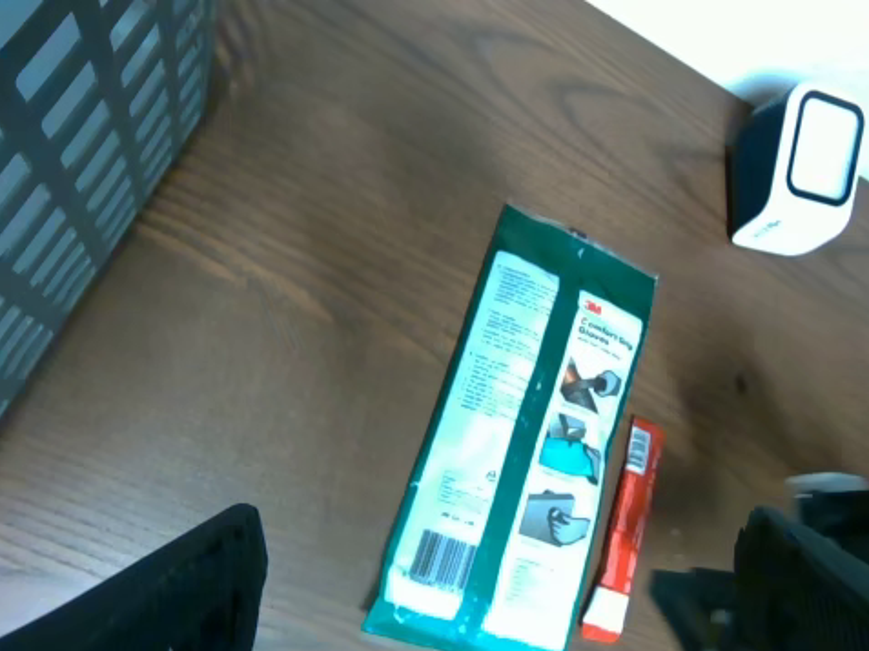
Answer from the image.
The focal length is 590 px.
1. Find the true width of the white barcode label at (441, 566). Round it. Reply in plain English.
The white barcode label at (441, 566): about 4 cm.
